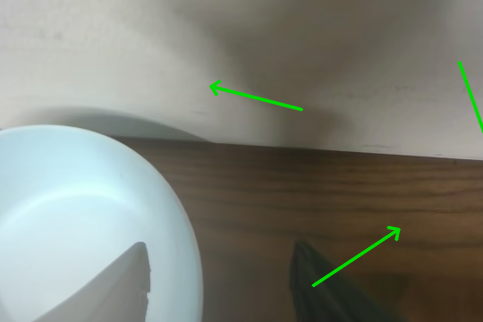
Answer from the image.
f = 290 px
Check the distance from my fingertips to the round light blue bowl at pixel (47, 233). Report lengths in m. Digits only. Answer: 0.094
